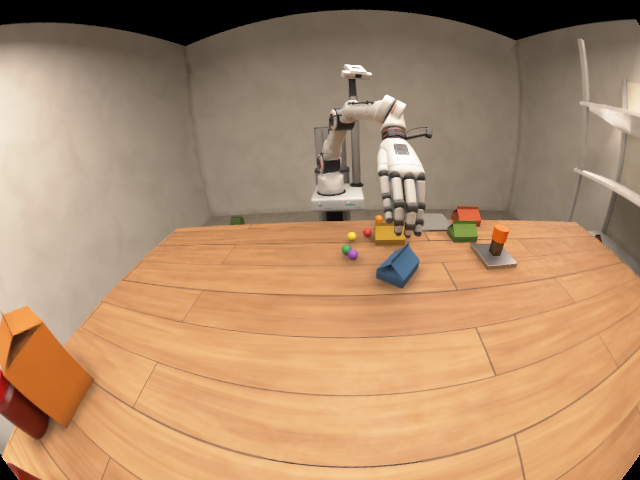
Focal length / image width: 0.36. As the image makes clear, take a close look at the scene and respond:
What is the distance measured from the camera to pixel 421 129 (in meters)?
2.763

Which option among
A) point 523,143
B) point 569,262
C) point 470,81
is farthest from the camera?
point 523,143

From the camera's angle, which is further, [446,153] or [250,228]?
[446,153]

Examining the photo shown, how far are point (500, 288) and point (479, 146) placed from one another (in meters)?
3.273

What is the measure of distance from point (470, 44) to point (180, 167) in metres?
4.583

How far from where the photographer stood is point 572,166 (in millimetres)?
1512

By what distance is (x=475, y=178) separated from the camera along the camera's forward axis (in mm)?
2981

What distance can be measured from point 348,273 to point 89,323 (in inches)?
36.39

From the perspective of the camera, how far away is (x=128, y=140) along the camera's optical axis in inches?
70.16

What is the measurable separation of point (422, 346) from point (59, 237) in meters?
2.491

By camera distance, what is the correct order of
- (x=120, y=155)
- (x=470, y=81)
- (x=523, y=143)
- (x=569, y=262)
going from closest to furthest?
(x=569, y=262), (x=120, y=155), (x=470, y=81), (x=523, y=143)

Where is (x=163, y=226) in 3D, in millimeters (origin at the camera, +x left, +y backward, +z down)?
(2012, -2517, -174)

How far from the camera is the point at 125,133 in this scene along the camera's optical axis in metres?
1.716

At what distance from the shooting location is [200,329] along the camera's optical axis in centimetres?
51.1

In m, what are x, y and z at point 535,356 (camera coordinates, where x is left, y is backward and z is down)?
(-0.496, -0.320, 0.268)

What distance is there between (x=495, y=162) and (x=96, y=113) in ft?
17.012

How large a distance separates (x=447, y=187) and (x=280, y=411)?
3616mm

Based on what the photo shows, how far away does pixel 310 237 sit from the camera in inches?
35.39

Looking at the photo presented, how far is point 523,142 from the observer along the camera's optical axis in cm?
241.4

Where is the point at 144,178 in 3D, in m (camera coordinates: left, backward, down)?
(2.068, -2.126, -0.725)

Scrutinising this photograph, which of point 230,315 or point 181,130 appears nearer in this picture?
point 230,315

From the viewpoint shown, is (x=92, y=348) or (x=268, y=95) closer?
(x=92, y=348)

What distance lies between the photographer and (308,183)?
3329 millimetres
